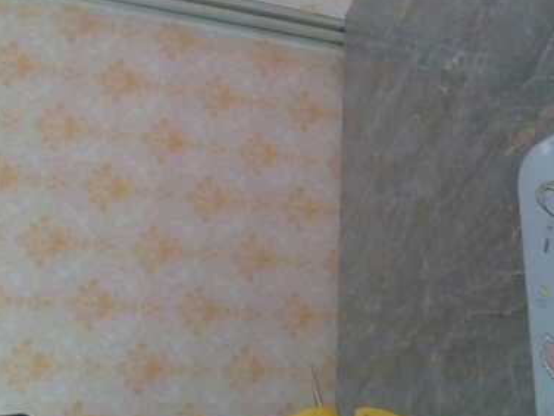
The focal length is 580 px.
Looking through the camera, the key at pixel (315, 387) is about 28.7 inches away.
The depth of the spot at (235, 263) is 29.5 inches.
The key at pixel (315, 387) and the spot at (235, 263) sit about 7.4 inches from each other.
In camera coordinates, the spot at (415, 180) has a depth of 19.4 inches.
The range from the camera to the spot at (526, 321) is 12.5 inches.
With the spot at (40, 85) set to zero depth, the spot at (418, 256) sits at -10.8 inches.
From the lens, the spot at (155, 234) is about 29.1 inches away.
